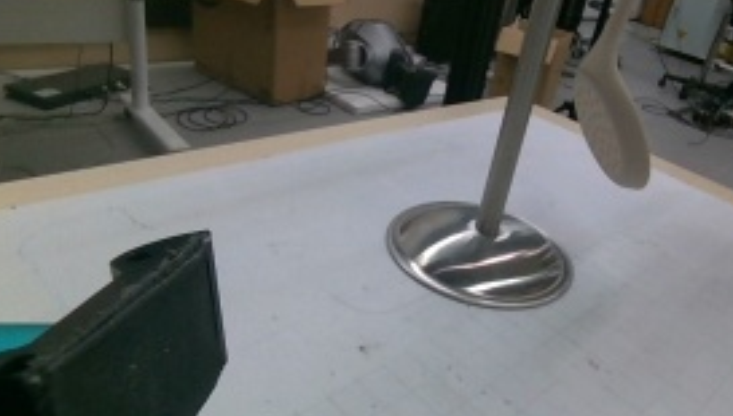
What's the distance from my viewpoint to pixel <28, 165> (metres)? No need to be exact. Tell me briefly.

The image puts pixel <28, 165> at a depth of 1.8 m.

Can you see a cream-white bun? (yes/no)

No.

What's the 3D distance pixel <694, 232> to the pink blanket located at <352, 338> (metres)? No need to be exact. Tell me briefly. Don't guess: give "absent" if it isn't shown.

absent

